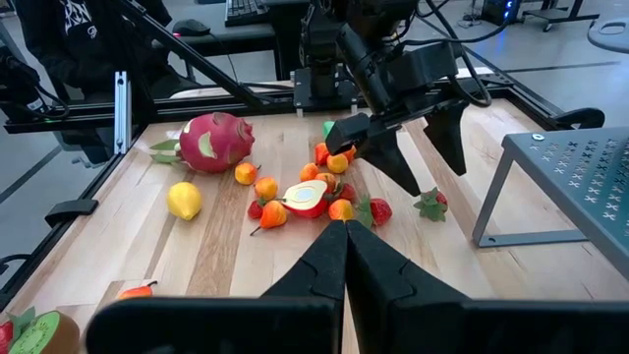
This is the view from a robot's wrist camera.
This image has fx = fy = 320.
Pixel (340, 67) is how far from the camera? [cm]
64.0 centimeters
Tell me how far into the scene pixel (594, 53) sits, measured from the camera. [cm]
322.5 centimeters
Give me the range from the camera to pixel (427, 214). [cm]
39.2 centimeters
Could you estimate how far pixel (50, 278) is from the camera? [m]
0.352 meters
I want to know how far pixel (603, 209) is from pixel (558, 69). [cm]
365.2 centimeters
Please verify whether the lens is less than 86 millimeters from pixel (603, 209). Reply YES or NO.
NO
